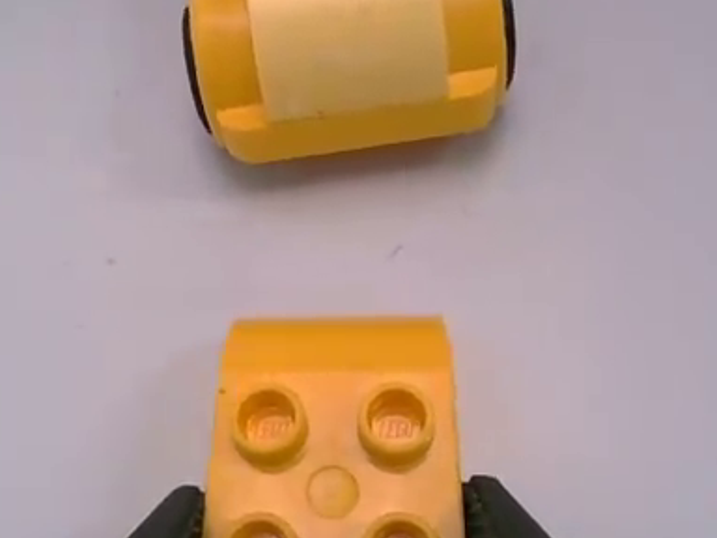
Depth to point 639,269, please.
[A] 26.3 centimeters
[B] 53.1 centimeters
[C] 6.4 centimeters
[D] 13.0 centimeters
D

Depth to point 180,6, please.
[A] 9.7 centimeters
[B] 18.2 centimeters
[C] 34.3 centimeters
B

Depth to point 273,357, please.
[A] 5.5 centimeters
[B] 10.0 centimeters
B

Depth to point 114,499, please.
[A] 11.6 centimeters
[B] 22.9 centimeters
A

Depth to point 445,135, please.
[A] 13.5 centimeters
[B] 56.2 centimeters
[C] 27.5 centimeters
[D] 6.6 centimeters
A

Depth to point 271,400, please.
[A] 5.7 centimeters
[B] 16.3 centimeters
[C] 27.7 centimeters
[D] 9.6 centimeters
D

